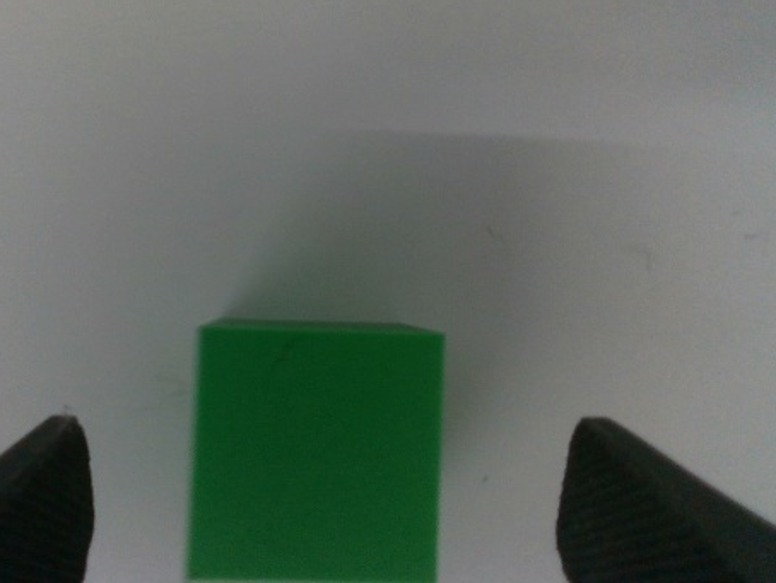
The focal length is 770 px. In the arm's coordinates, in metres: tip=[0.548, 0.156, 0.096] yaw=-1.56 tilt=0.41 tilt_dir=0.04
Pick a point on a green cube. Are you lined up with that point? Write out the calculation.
Green cube: pixel (318, 450)
Where the gripper would land: (317, 442)
Gap right in the image: about 0.000 m
Gap up in the image: about -0.001 m
Image right, in the arm's axes = (cos(yaw), sin(yaw)) = (cos(-1.56), sin(-1.56)) = (0.011, -1.000)
Image up, in the arm's axes = (-sin(yaw), cos(yaw)) = (1.000, 0.011)
Move = gap right * image right + gap up * image up = 0.000 * (0.011, -1.000) + (-0.001) * (1.000, 0.011) = (-0.001, 0.000) m
Goal = tip + move = (0.548, 0.156) + (-0.001, 0.000) = (0.547, 0.156) m
Distance to move = sqrt((-0.001)^2 + 0.000^2) = 0.001 m
Lined up (within 0.02 m)? 0.001 < 0.02, so yes
